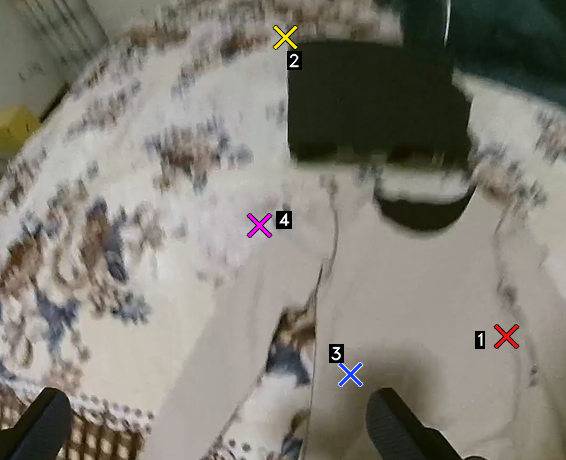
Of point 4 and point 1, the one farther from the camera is point 4.
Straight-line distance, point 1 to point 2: 0.811 m.
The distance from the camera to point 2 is 0.832 m.
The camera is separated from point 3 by 0.399 m.
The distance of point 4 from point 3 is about 0.246 m.
